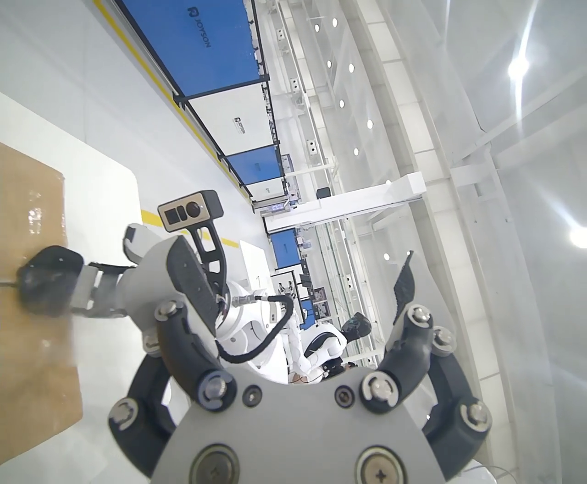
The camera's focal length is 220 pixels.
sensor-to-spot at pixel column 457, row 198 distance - 4.56 metres
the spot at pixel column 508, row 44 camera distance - 2.72 metres
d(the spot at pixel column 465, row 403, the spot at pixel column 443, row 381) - 0.01 metres
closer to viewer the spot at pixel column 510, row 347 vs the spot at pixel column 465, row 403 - the spot at pixel column 465, row 403
